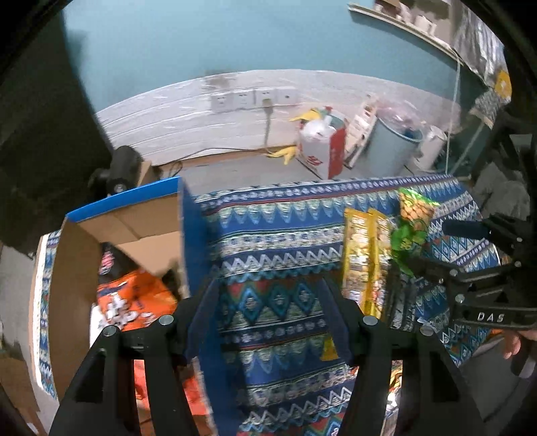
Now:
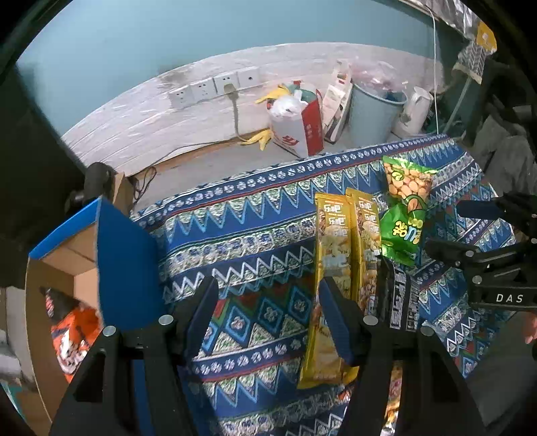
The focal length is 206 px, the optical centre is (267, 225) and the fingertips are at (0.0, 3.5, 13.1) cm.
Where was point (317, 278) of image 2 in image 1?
[345, 271]
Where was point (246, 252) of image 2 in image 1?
[289, 245]
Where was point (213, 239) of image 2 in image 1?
[263, 231]
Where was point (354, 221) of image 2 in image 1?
[373, 233]
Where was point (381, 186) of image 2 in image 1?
[394, 210]
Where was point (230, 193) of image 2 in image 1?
[280, 196]
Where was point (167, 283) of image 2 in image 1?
[217, 262]
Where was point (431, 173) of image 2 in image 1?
[434, 205]
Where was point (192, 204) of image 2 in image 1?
[246, 199]
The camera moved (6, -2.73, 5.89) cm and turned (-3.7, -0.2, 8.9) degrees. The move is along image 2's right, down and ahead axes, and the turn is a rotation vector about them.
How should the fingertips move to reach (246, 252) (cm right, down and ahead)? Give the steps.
Same point in image 1: (289, 245)
Lens distortion: small
Corrected for the turn = (289, 245) rotated by (3.7, 0.2, -8.9) degrees = (291, 228)
Shift in x = 291 - 246 = 45 px
Pixels from centre = 291 - 267 = 24 px
Depth = (focal length * move right - pixels from centre * move ahead) / shift = (206 * 6 - 24 * 5.89) / 45 = (1236 - 141.36) / 45 = 1094.64 / 45 = 24.3 cm
Right of the camera = (x - centre x) * depth / focal length = (246 - 267) * 24.3 / 206 = -2.5 cm
Down from the camera = (y - centre y) * depth / focal length = (252 - 225) * 24.3 / 206 = 3.2 cm
From the fingertips = (right, down, depth) - fingertips = (-2.5, 3.2, 24.3) - (0.0, 3.5, 13.1) = (-2.5, -0.3, 11.2) cm
If I closed now, would that point be between the fingertips? no
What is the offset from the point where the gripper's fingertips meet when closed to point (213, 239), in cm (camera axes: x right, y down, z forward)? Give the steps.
Same point in image 1: (263, 231)
Lens distortion: small
Corrected for the turn = (263, 231) rotated by (3.7, 0.2, -8.9) degrees = (264, 218)
Shift in x = 264 - 213 = 51 px
Pixels from centre = 264 - 267 = -3 px
Depth = (focal length * move right - pixels from centre * move ahead) / shift = (206 * 6 - (-3) * 5.89) / 51 = (1236 - (-17.67)) / 51 = 1253.67 / 51 = 24.6 cm
Right of the camera = (x - centre x) * depth / focal length = (213 - 267) * 24.6 / 206 = -6.4 cm
Down from the camera = (y - centre y) * depth / focal length = (239 - 225) * 24.6 / 206 = 1.7 cm
From the fingertips = (right, down, depth) - fingertips = (-6.4, 1.7, 24.6) - (0.0, 3.5, 13.1) = (-6.4, -1.8, 11.5) cm
If I closed now, would that point be between the fingertips? no
